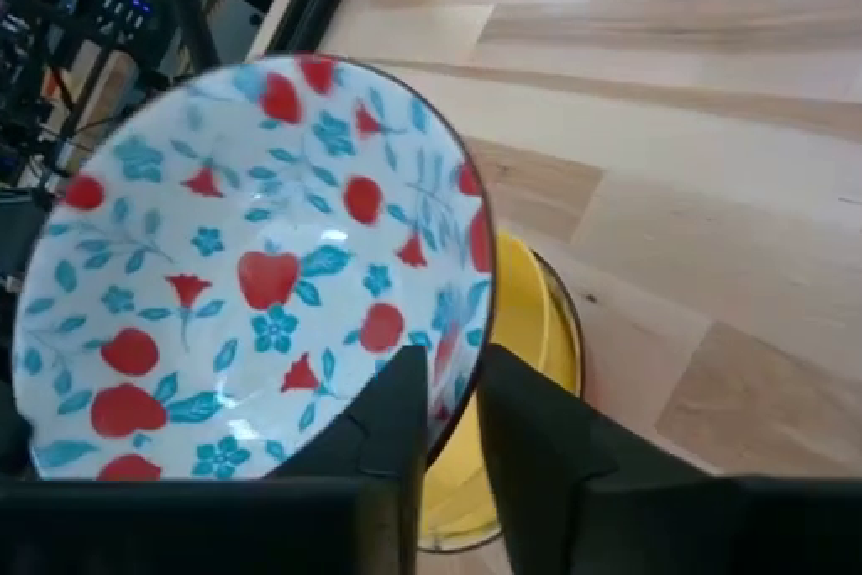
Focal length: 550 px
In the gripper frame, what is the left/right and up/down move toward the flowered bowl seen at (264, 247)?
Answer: 5 cm left / 1 cm up.
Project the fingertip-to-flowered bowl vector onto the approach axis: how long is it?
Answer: 6 cm.
